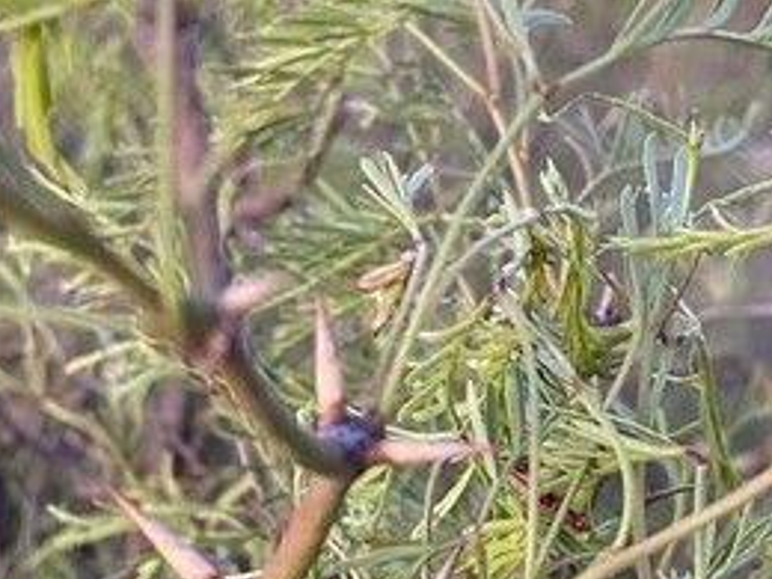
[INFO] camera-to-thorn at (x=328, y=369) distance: 34.2 centimeters
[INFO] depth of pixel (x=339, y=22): 42.3 centimeters
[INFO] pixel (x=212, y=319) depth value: 31.6 centimeters
